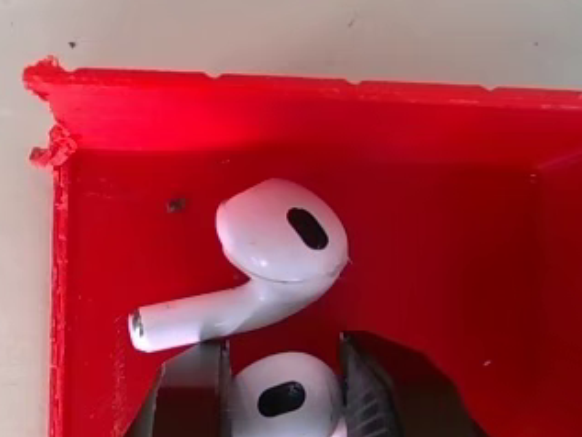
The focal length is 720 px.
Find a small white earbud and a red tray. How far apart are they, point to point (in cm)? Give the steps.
Small white earbud: at (281, 235), depth ≈ 9.3 cm
Red tray: at (513, 217), depth ≈ 11.2 cm
Offset across the image ≈ 3.7 cm
Depth offset = 11.2 − 9.3 = 1.9 cm
Distance = √(offset across the image² + depth offset²) = √(3.7² + 1.9²) = 4.2 cm
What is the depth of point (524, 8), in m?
0.12
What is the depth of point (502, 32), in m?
0.12
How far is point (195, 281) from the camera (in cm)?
10.8
